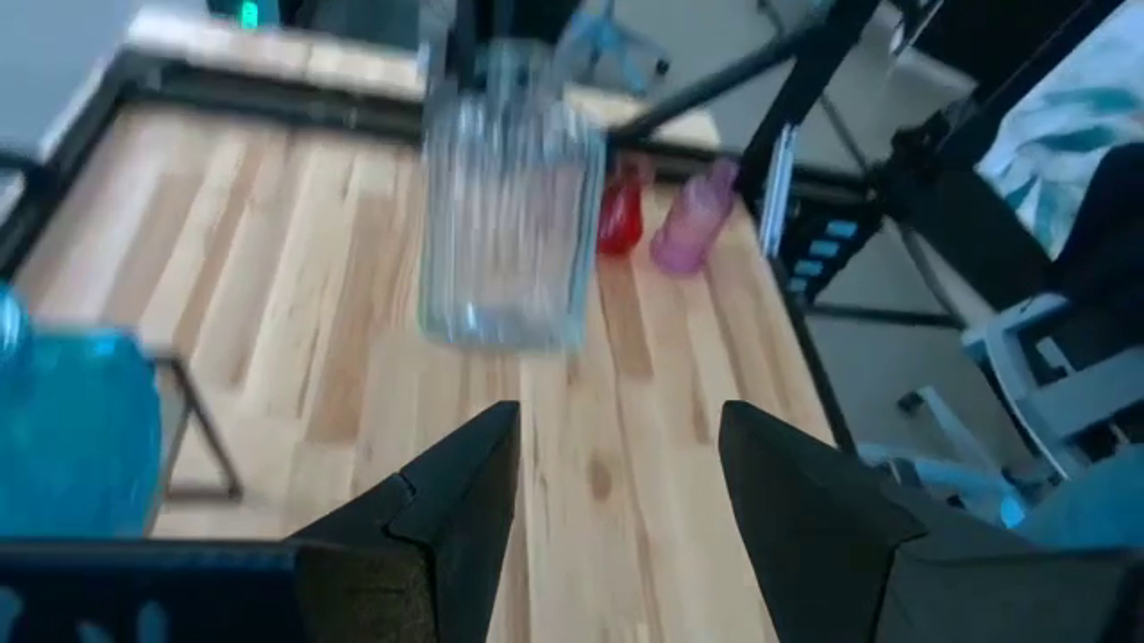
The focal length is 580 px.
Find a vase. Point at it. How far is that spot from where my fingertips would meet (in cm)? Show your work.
Where the fingertips would meet: at (629, 427), depth ≈ 11.0 cm
Vase: at (506, 225), depth ≈ 18.1 cm
Ahead = object depth − fingertip depth = 18.1 − 11.0 = 7.1 cm
Right of the fingertips ≈ -3.2 cm
Down from the fingertips ≈ -5.0 cm
Distance = √(ahead² + right² + down²) = √(7.1² + (-3.2)² + (-5.0)²) = 9.3 cm
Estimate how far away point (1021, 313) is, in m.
1.244
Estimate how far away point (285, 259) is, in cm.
53.8
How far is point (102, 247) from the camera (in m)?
0.496
